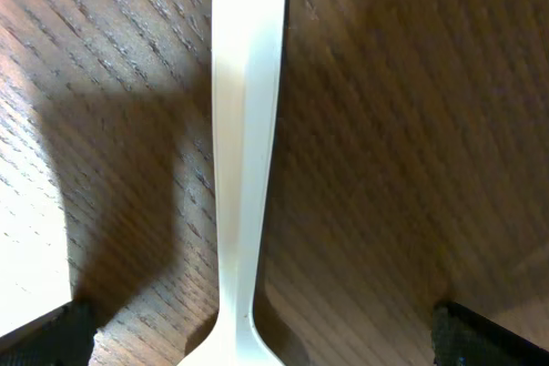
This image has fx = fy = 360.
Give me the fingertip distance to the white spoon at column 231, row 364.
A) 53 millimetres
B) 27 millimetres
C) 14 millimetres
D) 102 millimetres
C) 14 millimetres
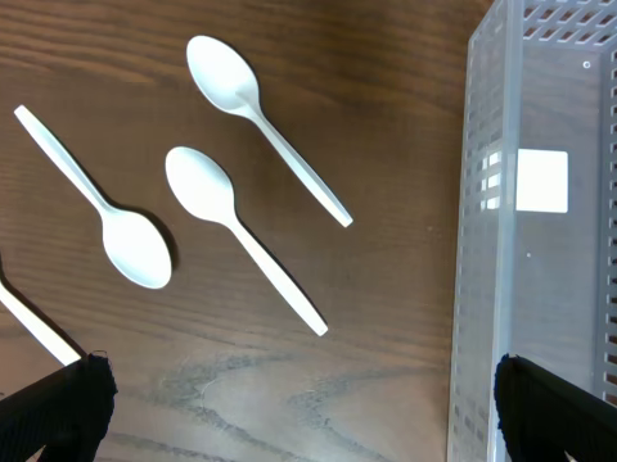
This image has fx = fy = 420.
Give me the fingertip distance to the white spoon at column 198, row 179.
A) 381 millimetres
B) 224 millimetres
B) 224 millimetres
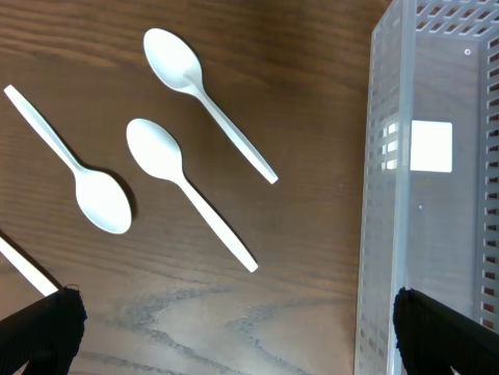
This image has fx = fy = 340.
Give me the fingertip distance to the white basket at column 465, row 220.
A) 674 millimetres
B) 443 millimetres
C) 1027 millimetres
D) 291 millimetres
D) 291 millimetres
